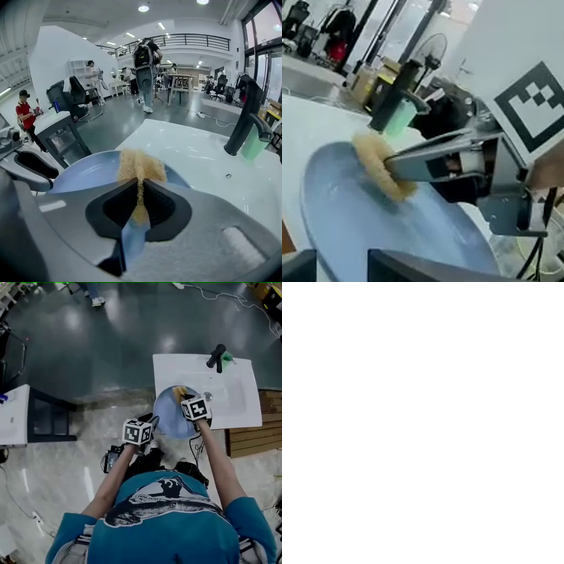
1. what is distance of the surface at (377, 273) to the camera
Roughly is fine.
0.1 m
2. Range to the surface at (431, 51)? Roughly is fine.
2.9 m
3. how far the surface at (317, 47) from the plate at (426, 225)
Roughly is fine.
4.6 m
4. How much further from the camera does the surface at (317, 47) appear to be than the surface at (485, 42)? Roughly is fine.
1.1 m
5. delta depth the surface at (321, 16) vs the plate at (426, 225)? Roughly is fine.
3.7 m
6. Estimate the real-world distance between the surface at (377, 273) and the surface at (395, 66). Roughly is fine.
3.2 m
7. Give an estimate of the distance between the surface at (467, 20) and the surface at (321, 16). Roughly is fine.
3.3 m
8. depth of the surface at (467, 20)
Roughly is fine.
3.0 m
